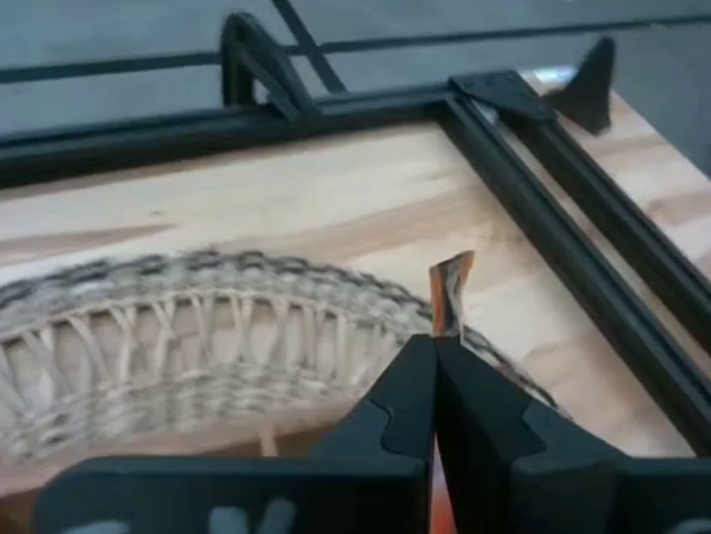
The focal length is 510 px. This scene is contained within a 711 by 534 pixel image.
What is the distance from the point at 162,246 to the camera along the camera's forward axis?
261mm

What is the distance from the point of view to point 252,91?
14.15 inches

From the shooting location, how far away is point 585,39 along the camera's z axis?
2395mm

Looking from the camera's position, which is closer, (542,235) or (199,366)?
(199,366)

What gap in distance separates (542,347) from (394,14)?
7.460 feet

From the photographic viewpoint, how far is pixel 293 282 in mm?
256

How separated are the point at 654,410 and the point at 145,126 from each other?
31.4 centimetres

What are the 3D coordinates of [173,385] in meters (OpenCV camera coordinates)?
(-0.076, 0.050, 0.216)

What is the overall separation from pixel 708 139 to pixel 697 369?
2.281 metres

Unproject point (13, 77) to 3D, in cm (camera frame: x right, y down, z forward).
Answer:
(-101.8, -56.6, 155.3)

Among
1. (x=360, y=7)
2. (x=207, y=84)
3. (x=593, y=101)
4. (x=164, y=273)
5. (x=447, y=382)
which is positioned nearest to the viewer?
(x=447, y=382)

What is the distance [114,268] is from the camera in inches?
9.66

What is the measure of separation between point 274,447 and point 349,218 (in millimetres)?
161

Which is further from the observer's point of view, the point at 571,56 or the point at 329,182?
the point at 571,56

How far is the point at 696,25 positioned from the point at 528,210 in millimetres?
3310

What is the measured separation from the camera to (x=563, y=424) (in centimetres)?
6.6

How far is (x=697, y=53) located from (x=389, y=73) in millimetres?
1801

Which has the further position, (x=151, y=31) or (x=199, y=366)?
(x=151, y=31)

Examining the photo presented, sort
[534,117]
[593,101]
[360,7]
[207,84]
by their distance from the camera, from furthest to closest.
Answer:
[360,7] > [207,84] > [593,101] > [534,117]

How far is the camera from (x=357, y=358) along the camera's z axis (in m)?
0.238

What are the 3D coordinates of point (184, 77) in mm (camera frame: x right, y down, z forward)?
(-559, -623, 1683)

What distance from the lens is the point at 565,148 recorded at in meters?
0.342

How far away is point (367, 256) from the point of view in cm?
27.7
